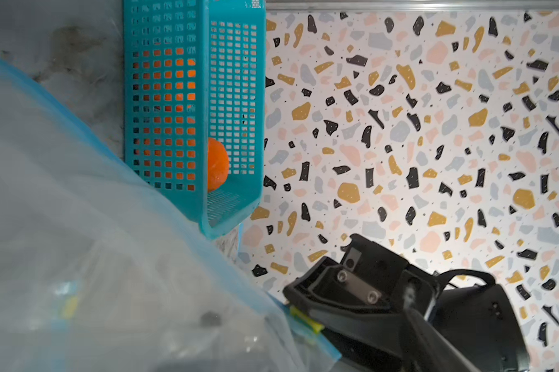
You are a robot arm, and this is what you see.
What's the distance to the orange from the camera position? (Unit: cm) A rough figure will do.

38 centimeters

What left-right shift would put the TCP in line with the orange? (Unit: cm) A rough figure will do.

13 centimeters to the left

